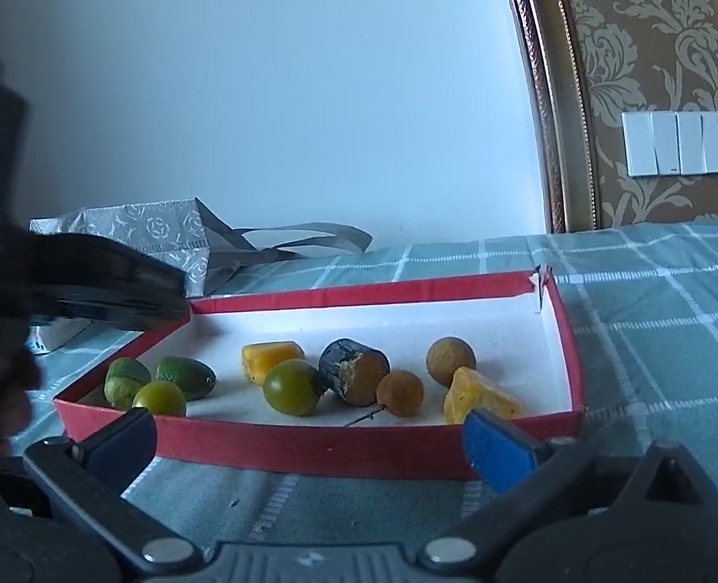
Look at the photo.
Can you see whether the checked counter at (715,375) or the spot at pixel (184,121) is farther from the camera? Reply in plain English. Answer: The spot at pixel (184,121) is more distant.
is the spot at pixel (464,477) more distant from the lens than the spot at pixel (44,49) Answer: Nope
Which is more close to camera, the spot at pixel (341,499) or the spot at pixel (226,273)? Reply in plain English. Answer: Closer: the spot at pixel (341,499)
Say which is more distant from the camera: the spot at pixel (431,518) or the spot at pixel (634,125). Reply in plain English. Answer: I'd go with the spot at pixel (634,125).
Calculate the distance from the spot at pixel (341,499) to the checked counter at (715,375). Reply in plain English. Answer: Roughly 232 mm.
